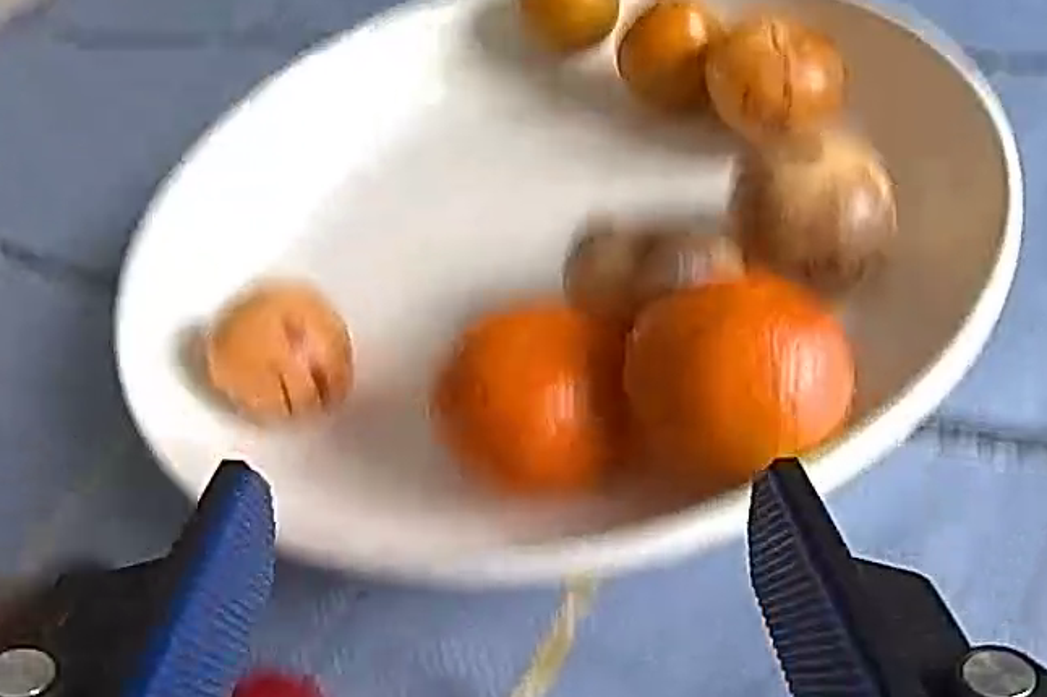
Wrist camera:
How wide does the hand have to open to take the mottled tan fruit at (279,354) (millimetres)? Best guess: 40 mm.
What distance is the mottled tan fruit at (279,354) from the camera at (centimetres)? Maybe 25.2 cm.
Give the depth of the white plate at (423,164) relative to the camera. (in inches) About 13.7 in from the camera.
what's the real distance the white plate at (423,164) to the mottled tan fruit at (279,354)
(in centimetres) About 11.5 cm, straight-line.
